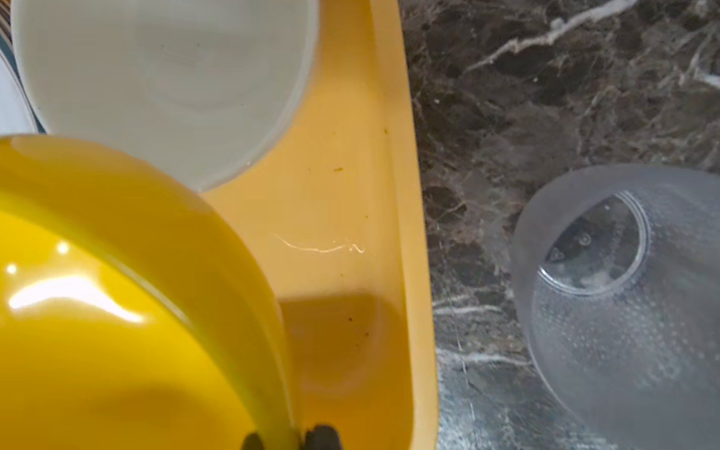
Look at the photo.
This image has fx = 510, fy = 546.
camera depth of pixel x=239, y=331 - 3.2 inches
camera depth of pixel x=504, y=171 - 8.9 inches
camera depth of pixel x=414, y=228 - 6.3 inches
camera depth of pixel x=473, y=51 - 8.5 inches
